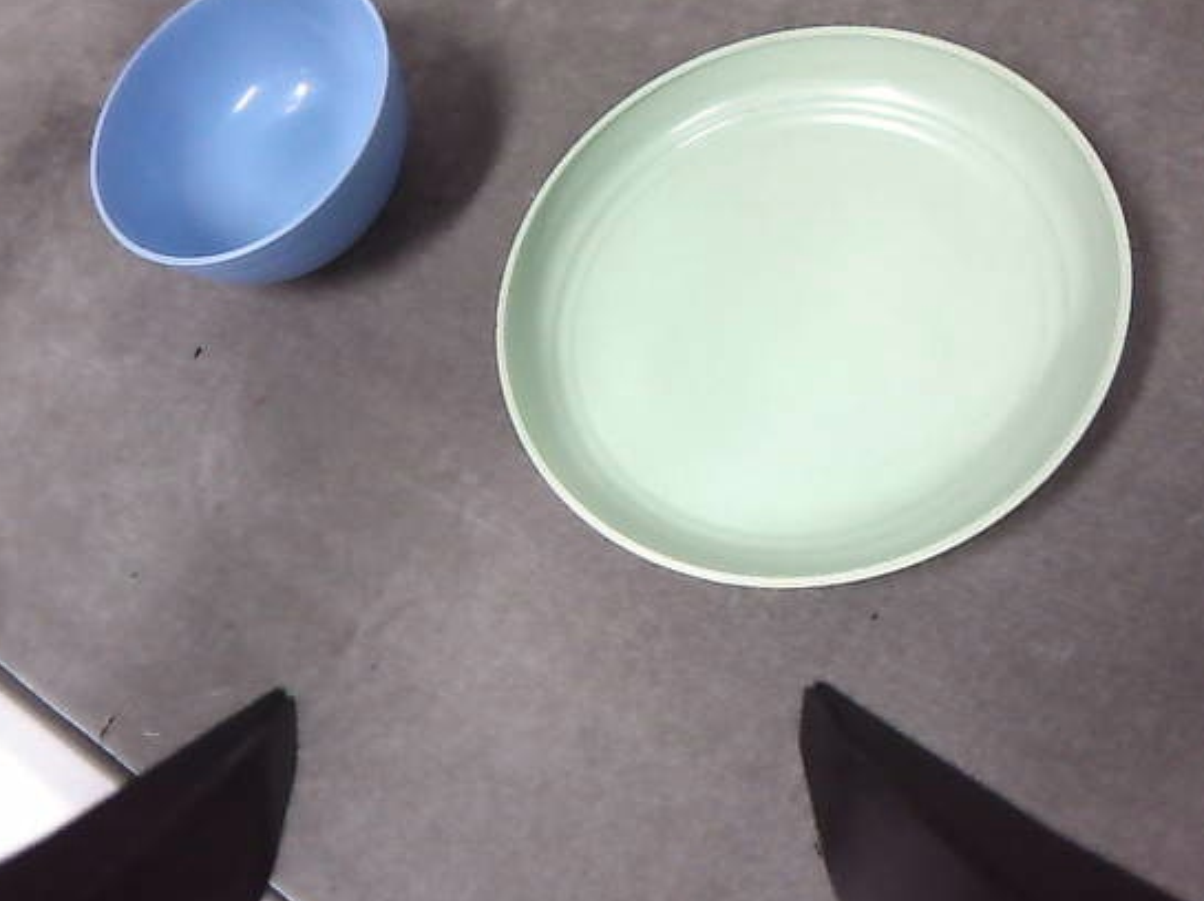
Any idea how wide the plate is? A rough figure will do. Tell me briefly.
The plate: about 8 inches.
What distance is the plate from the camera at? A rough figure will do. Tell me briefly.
Somewhere near 14 inches.
